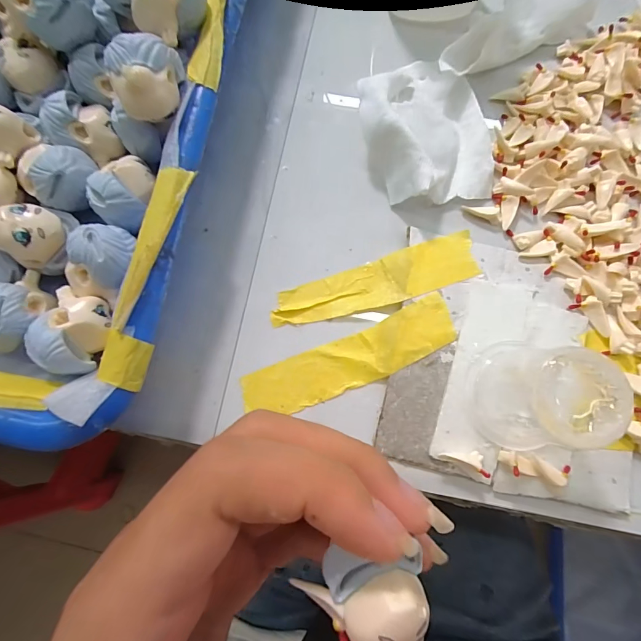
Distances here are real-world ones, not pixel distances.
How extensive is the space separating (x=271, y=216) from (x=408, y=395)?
92 mm

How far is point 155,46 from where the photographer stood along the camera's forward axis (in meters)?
0.117

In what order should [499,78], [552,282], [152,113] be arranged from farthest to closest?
[499,78]
[552,282]
[152,113]

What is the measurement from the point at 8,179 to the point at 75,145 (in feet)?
0.087

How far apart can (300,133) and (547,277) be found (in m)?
0.121

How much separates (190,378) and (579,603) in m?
1.018

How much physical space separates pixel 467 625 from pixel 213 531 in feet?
0.837

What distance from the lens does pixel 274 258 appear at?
15.0cm

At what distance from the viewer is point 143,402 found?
116 mm

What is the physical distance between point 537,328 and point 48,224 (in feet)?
0.591

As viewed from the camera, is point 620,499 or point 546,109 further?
point 546,109

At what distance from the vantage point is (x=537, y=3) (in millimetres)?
161

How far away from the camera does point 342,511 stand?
2.80 inches

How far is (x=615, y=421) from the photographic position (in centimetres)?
9.6

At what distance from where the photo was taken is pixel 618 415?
0.096 metres

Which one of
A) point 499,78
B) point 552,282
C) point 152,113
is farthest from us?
point 499,78

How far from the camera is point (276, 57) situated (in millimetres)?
167

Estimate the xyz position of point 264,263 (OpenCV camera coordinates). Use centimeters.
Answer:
(-2.3, -2.3, 14.9)

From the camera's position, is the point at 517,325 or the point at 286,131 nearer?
the point at 517,325

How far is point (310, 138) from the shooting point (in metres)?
0.161

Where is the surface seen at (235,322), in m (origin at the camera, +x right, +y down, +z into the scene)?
(-0.033, 0.001, 0.143)

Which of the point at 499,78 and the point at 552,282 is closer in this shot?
the point at 552,282

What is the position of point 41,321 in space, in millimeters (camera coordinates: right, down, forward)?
(-89, 0, 115)
